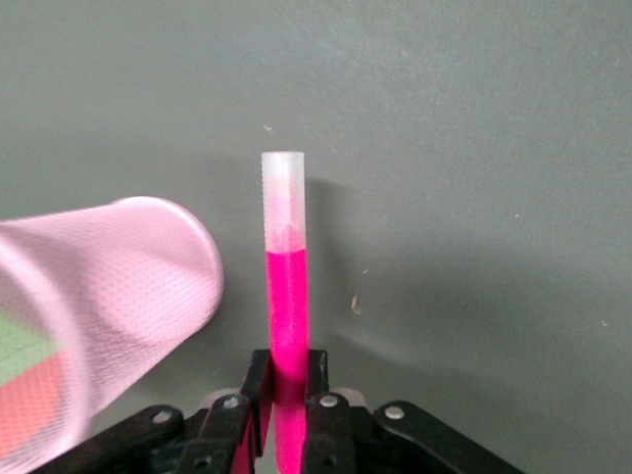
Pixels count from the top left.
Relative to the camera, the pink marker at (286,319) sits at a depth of 14.4 cm.
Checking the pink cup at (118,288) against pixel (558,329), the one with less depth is the pink cup at (118,288).
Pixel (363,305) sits 19.3 cm from the camera.
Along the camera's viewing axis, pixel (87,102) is 20.3 cm out.
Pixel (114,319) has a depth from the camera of 13.5 cm.
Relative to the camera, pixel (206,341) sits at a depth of 21.7 cm.
